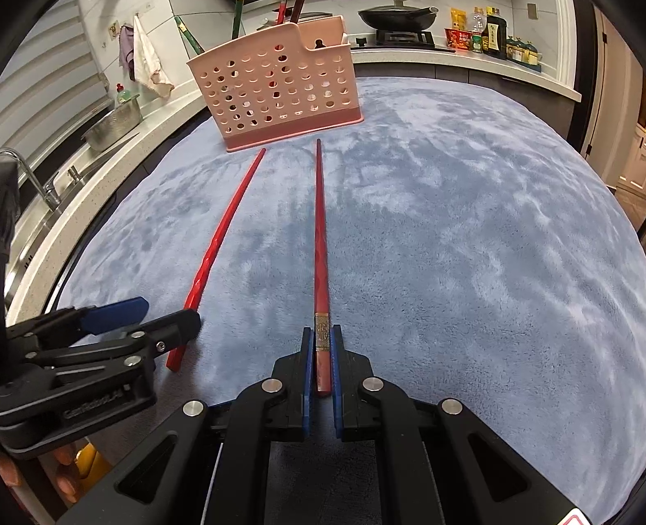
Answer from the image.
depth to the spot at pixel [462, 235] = 0.143m
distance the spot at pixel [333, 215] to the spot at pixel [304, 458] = 0.149m
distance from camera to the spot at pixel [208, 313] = 0.147m
